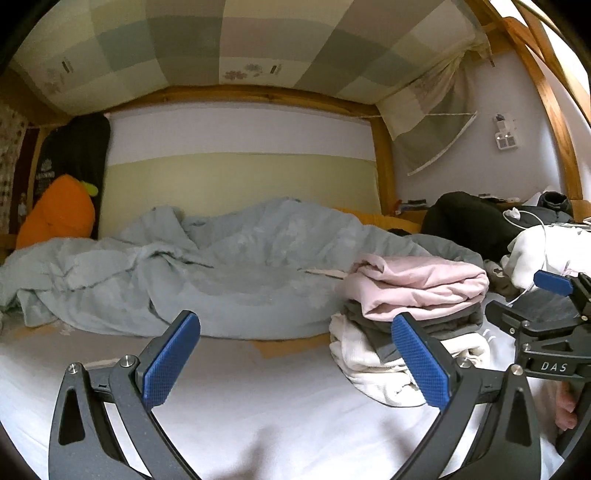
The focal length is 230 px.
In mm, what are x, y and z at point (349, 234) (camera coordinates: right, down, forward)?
(151, -35, 622)

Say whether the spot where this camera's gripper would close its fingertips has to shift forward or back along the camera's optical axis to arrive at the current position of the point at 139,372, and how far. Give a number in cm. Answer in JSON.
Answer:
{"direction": "back", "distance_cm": 7.4}

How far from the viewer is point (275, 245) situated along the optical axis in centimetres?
66.4

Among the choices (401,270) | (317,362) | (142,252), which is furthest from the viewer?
(142,252)

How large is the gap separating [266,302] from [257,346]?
0.270 ft

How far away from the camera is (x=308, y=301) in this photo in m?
0.403

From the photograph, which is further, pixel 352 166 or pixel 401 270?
pixel 352 166

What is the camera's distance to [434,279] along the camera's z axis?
19.0cm

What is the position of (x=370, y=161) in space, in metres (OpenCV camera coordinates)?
(0.435, -0.487, 1.191)

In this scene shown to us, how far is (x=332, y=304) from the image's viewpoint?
0.399 m

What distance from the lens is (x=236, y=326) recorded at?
371 millimetres

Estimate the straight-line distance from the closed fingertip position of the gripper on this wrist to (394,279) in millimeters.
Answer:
115

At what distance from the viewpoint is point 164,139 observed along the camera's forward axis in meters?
0.834

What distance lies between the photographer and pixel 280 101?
0.985m

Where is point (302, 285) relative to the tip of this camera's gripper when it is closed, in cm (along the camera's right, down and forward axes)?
(1.5, 4.2, 31.5)

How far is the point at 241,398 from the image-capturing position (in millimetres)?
209

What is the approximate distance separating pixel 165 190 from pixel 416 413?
1.050m

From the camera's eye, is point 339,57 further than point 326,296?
Yes

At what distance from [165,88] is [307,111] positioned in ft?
2.448

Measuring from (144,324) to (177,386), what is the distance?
0.209 meters

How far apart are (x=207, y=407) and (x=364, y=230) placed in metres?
0.569

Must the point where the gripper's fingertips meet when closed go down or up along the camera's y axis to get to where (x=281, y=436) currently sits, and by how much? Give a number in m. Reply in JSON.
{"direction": "down", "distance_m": 0.131}

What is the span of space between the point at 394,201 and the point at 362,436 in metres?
1.210

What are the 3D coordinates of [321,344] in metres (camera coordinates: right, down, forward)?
(0.042, 0.159, 0.344)

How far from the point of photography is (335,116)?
111.4 cm

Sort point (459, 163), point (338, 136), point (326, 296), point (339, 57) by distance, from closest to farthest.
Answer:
point (326, 296)
point (339, 57)
point (459, 163)
point (338, 136)

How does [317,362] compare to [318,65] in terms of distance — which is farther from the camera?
[318,65]
